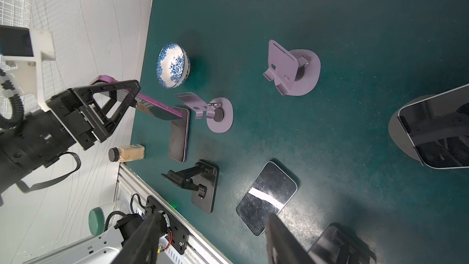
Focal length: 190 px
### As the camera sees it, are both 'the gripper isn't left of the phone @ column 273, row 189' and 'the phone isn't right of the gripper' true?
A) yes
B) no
B

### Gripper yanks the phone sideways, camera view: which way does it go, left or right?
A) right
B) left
B

